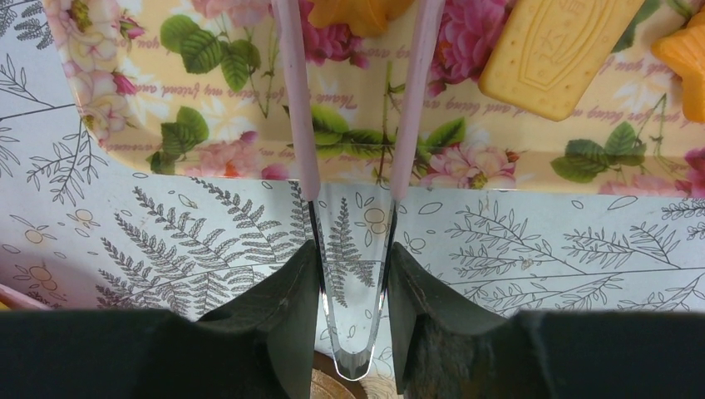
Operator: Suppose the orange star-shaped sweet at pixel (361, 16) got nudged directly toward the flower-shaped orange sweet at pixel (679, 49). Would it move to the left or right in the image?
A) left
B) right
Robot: B)
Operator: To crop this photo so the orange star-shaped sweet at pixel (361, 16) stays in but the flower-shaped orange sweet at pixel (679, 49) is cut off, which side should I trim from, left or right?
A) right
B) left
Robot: A)
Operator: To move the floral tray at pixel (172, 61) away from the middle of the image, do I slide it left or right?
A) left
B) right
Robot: A)
